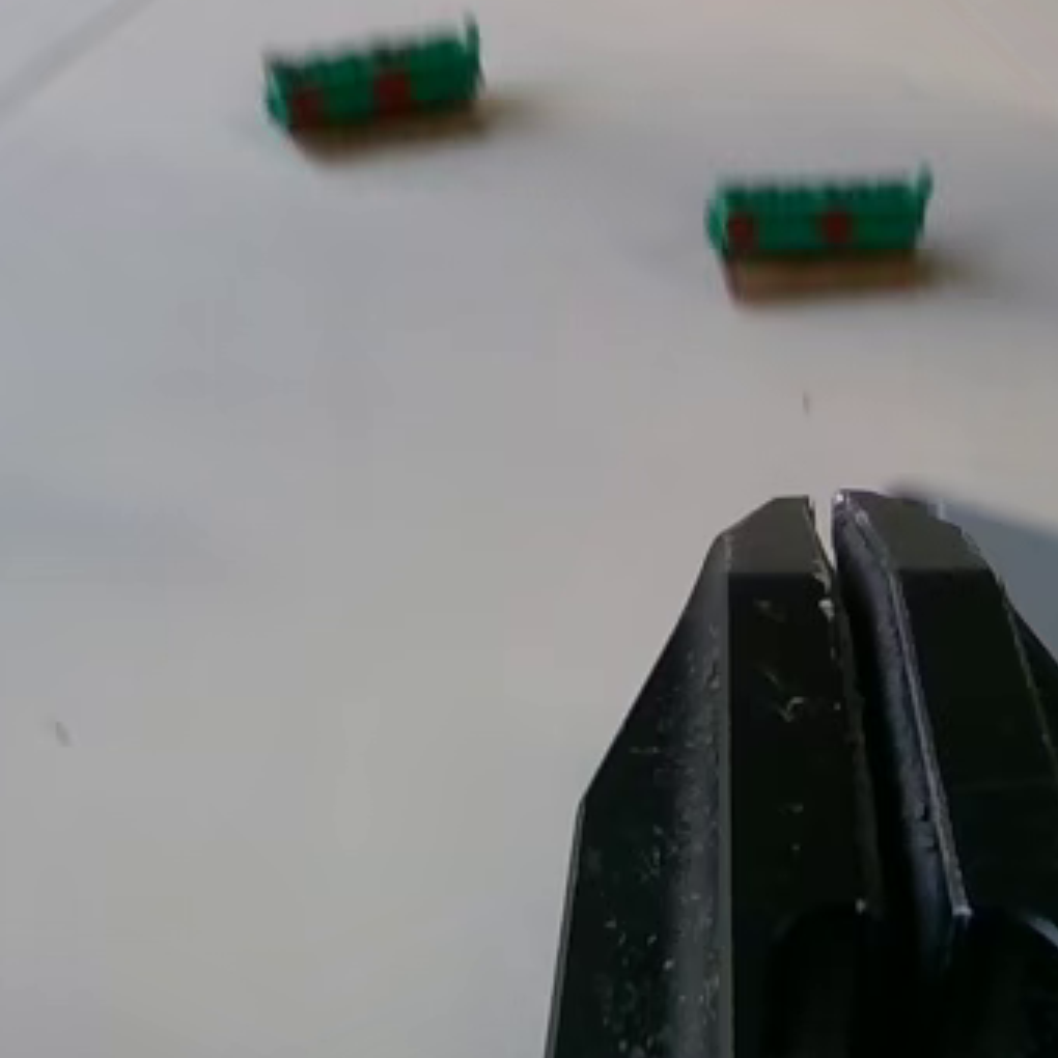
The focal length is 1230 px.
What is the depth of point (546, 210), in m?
0.267
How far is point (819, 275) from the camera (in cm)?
26.5
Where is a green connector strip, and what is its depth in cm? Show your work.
Location: (760, 216)
Edge pixels: (707, 224), (921, 210)
Size in the image = sqrt((921 - 707)**2 + (224 - 210)**2) = 214 px
Physical size ~ 4.6 cm
Depth = focal length * physical size / size in the image = 1230 * 4.6 / 214 = 26.4 cm
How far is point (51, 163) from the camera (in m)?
0.255
